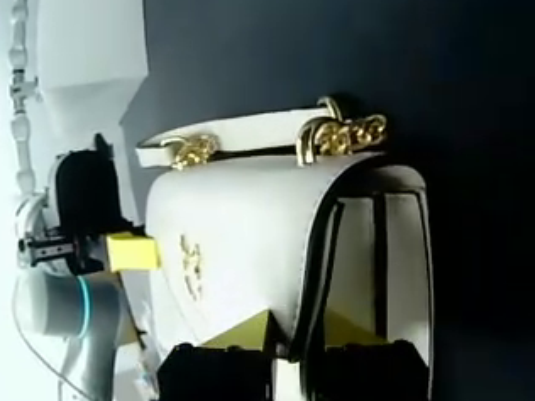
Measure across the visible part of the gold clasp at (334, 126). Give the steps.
Actual size ≈ 3.2 cm
Edges: (296, 136), (380, 115)
Size in the image = √((380 − 296)² + (136 − 115)²) = 87 px
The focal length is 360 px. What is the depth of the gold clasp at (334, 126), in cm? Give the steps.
Distance from the camera = focal length × actual size ÷ size in the image = 360 × 3.2 ÷ 87 = 13.2 cm
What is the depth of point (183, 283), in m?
0.192
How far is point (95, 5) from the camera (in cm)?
36.9
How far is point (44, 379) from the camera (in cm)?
173.4
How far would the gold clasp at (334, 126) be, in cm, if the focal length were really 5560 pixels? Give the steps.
Distance from the camera = focal length × actual size ÷ size in the image = 5560 × 3.2 ÷ 87 = 204.5 cm
